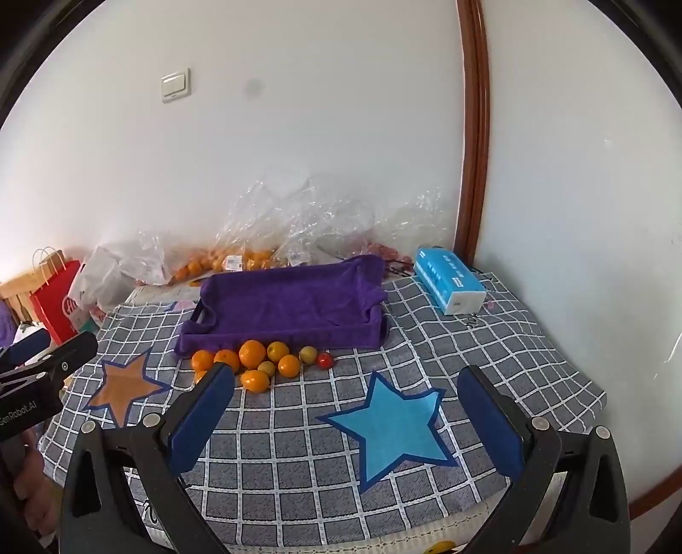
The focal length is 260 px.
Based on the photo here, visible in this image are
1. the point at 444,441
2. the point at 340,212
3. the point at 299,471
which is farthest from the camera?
the point at 340,212

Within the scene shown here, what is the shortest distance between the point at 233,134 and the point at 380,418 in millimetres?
672

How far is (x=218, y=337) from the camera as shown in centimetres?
37.2

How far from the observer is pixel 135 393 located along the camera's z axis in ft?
0.959

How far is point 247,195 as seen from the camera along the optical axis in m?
0.542

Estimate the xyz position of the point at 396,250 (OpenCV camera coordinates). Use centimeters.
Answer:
(12.3, -9.8, 63.1)

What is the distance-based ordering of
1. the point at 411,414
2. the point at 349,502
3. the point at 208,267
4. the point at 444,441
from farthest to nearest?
the point at 208,267
the point at 411,414
the point at 444,441
the point at 349,502

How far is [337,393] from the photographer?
0.334m

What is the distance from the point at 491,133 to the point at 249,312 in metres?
0.738

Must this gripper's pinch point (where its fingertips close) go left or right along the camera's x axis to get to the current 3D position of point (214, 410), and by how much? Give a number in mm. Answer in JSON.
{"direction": "left", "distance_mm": 54}

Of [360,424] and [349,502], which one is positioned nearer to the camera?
[349,502]

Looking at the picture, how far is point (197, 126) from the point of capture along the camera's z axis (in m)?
0.490

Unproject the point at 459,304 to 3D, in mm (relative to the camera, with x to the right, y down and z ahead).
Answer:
(204, 26, 445)

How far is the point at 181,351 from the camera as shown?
0.370 m

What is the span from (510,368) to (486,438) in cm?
33.5

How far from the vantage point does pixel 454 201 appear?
27.50 inches

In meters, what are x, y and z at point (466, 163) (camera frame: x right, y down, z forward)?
(0.339, -0.359, 0.623)

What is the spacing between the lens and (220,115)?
0.489m

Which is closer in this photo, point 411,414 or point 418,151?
point 411,414

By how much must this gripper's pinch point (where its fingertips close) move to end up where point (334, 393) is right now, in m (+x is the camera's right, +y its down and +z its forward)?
(-0.016, 0.102, 0.205)

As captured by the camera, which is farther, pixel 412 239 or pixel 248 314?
pixel 412 239

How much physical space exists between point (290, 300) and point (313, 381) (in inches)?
7.84

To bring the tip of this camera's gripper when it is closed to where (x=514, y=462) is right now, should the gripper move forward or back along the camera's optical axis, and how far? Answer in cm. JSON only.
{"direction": "back", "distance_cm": 7.3}

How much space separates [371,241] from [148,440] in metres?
0.623

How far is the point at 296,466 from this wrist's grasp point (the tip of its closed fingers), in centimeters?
20.4

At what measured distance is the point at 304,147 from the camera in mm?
574

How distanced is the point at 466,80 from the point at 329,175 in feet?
1.606
